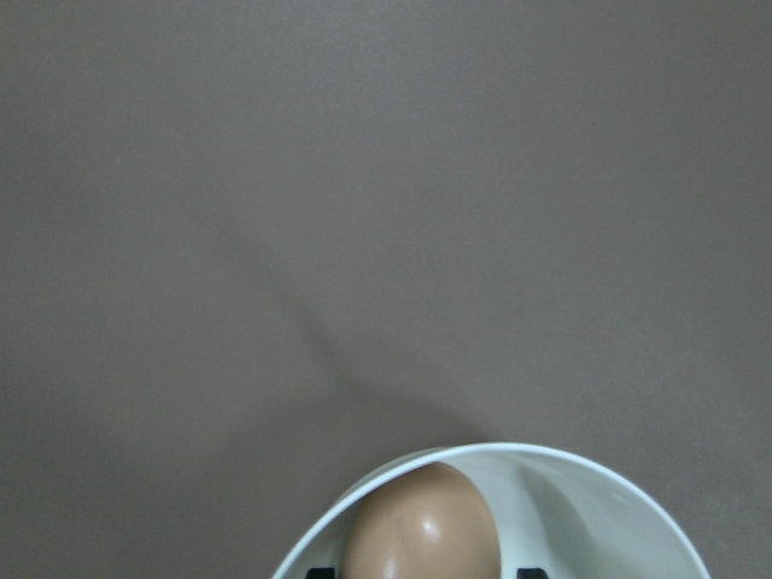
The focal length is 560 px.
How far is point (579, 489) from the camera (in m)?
0.15
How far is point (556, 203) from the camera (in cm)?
18.6
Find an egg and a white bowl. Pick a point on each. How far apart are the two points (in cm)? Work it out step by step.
Egg: pixel (425, 525), depth ≈ 14.3 cm
White bowl: pixel (572, 519), depth ≈ 16.7 cm
Offset across the image ≈ 4.6 cm
Depth offset = 16.7 - 14.3 = 2.4 cm
Straight-line distance = sqrt(offset across the image^2 + depth offset^2) = sqrt(4.6^2 + 2.4^2) = 5.2 cm
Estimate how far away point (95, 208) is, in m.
0.17
